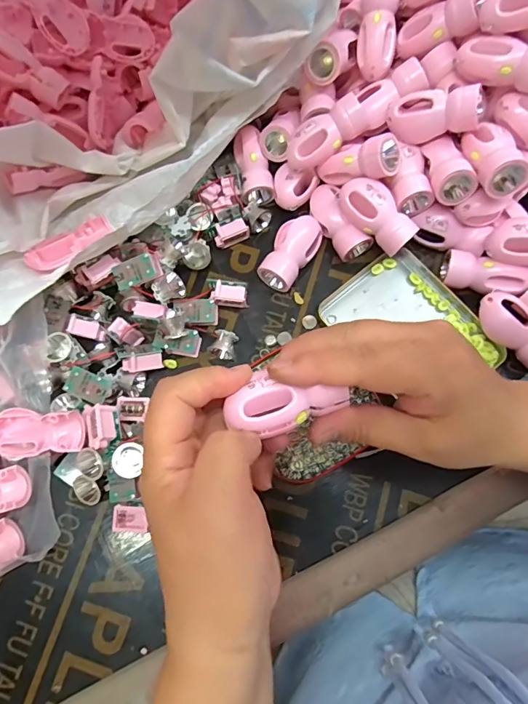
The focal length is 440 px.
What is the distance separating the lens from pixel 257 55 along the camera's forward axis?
295 mm

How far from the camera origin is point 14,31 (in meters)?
0.346

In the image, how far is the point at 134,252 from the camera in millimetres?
344

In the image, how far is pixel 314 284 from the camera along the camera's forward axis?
0.373 meters

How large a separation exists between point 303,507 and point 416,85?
1.108 feet

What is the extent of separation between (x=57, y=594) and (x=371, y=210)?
1.192 ft

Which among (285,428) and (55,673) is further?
(55,673)

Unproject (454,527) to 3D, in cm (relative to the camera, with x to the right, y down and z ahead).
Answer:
(13.4, 12.4, 30.7)

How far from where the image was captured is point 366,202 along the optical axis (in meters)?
0.335

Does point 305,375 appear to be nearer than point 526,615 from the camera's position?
Yes

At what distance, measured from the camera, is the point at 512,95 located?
31.7 cm

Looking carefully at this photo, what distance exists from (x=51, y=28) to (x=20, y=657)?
18.43 inches

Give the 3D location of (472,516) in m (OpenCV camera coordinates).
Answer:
(0.147, 0.115, 0.307)

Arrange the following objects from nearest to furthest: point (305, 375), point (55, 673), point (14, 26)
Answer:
point (305, 375) → point (55, 673) → point (14, 26)

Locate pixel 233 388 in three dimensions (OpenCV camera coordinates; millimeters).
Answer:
(-16, 19, 226)

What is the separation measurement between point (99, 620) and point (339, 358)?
0.252 m

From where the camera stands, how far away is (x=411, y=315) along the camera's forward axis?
364mm

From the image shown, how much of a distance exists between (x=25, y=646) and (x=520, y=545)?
1.266 ft

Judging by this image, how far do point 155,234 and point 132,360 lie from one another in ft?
0.368

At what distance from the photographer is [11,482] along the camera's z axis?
1.041 ft

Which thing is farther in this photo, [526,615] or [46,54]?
[46,54]

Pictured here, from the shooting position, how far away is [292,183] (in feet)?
1.205

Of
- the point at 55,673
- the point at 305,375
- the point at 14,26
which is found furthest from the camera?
the point at 14,26
